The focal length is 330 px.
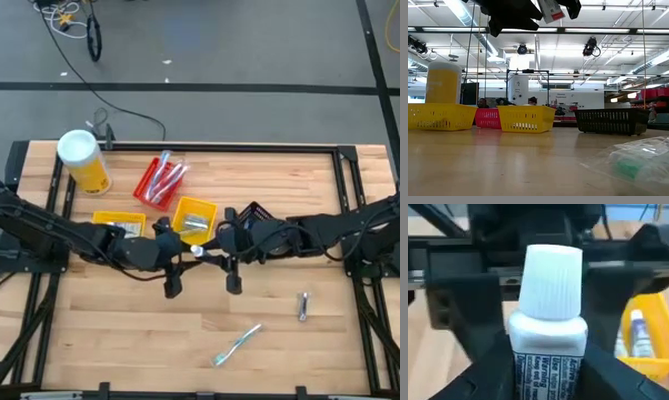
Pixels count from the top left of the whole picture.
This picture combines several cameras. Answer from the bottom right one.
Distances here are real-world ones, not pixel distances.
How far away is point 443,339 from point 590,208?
13.33 inches

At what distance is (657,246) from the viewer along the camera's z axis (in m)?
0.16

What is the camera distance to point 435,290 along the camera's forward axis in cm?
13.1

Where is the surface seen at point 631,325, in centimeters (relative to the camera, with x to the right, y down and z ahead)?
(12.4, 3.1, 45.2)

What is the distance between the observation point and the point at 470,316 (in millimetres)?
135

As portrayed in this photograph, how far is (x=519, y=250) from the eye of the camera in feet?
0.50

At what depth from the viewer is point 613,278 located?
15.0 cm

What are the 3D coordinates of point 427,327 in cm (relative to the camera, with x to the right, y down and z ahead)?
(-15.6, 3.6, 45.8)

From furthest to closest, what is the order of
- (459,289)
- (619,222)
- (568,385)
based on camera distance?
(619,222) → (459,289) → (568,385)

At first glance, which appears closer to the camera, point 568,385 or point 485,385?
point 485,385

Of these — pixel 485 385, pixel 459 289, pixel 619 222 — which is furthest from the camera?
pixel 619 222

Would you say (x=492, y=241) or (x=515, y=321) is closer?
(x=515, y=321)

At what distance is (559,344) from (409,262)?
0.297ft

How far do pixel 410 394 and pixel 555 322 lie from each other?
34.3cm

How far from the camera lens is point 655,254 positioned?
16.6cm

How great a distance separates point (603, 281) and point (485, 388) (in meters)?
0.09

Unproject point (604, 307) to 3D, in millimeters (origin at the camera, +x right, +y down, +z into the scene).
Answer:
(30, 2, 152)

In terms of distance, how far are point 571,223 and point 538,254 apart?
0.246 feet

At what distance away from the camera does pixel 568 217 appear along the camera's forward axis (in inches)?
6.16

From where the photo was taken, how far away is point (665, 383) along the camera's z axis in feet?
1.36

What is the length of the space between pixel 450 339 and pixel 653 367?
25.7cm

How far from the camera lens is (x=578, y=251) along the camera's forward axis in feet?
0.30

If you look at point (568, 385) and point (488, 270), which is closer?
point (568, 385)
